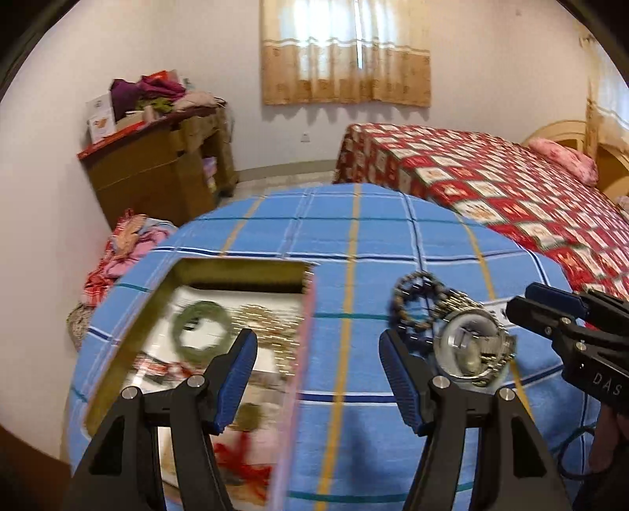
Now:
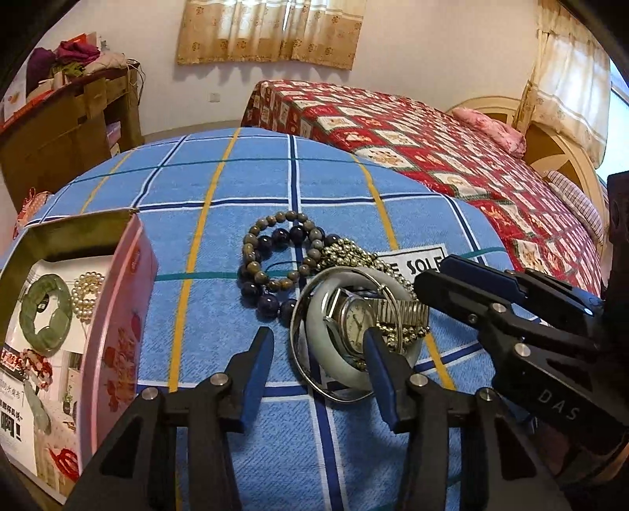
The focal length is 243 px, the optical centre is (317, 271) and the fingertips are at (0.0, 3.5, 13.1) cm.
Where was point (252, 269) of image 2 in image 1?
[402, 315]
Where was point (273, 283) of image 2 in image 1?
[417, 325]
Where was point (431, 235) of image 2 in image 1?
[519, 286]
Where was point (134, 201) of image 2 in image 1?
[282, 248]
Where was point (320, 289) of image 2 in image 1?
[447, 330]
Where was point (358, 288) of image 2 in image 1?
[469, 329]
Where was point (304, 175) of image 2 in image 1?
[424, 236]
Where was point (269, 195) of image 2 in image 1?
[400, 253]
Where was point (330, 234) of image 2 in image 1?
[448, 288]
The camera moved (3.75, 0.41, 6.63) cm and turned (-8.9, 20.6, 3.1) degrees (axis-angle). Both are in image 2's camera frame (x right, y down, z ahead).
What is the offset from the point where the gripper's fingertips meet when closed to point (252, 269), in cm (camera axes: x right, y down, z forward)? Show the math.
In image 1: (402, 315)
Lens distortion: too large to triangulate
Depth by eye ≈ 14.1 cm
Right of the camera = (x − centre x) × depth / focal length = (252 − 317) × 14.1 / 243 = -3.8 cm
Down from the camera = (y − centre y) × depth / focal length = (269 − 271) × 14.1 / 243 = -0.1 cm
From the fingertips = (right, down, depth) − fingertips = (-3.8, -0.1, 14.1) − (0.0, 3.5, 13.1) = (-3.8, -3.6, 1.0) cm
Between the fingers? no
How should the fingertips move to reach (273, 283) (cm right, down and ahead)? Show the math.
In image 1: (417, 325)
Lens distortion: too large to triangulate
Depth by eye ≈ 14.0 cm
Right of the camera = (x − centre x) × depth / focal length = (273 − 317) × 14.0 / 243 = -2.5 cm
Down from the camera = (y − centre y) × depth / focal length = (283 − 271) × 14.0 / 243 = 0.7 cm
From the fingertips = (right, down, depth) − fingertips = (-2.5, 0.7, 14.0) − (0.0, 3.5, 13.1) = (-2.5, -2.8, 0.9) cm
Between the fingers? no
